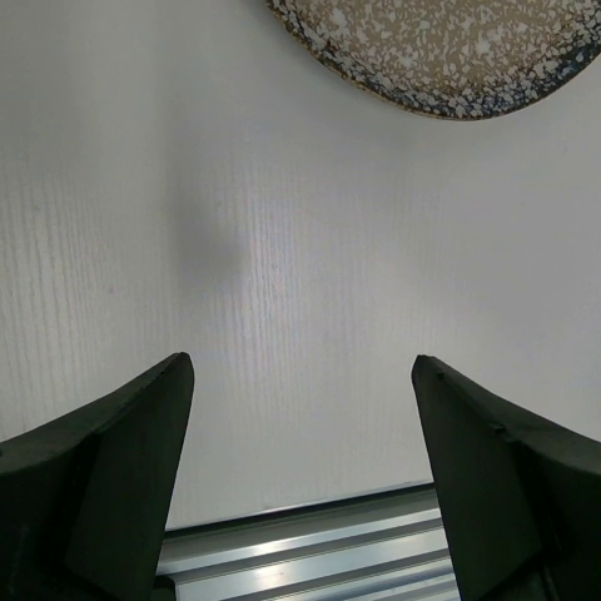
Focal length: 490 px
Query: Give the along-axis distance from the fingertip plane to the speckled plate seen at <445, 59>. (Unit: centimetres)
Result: Around 20.5 cm to go.
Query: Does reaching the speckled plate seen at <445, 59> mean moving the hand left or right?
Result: From what I can see, right.
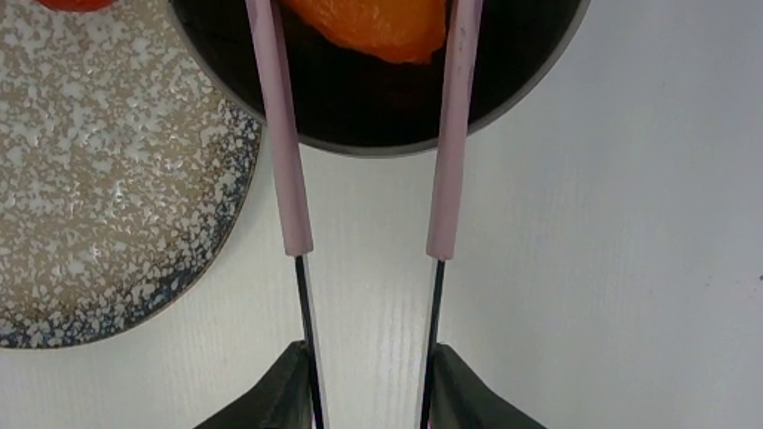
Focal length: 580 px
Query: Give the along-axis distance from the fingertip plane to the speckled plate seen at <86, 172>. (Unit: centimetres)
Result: Around 15.4 cm to go.
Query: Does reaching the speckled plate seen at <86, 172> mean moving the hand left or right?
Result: From what I can see, left.
